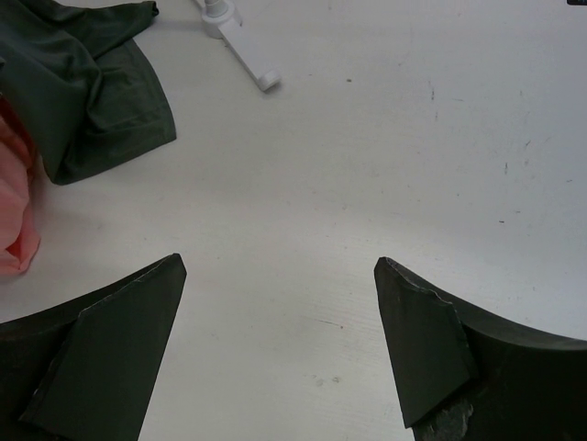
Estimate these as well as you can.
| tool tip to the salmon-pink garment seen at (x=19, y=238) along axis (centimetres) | 17.3 |
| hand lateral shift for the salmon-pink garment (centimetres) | left 32.3 |
